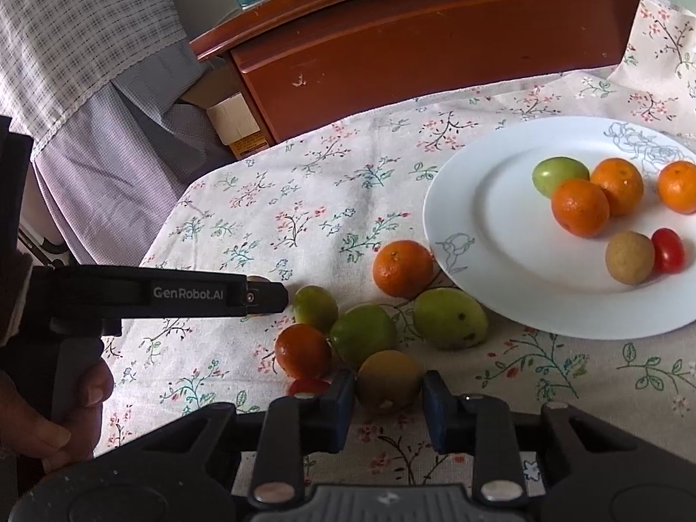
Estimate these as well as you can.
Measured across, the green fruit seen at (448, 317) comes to 3 centimetres.
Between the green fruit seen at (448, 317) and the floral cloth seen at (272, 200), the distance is 24 centimetres.
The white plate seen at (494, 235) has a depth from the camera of 22 centimetres.
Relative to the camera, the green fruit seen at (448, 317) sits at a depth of 17 centimetres.
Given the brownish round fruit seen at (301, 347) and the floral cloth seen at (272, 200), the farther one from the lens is the floral cloth.
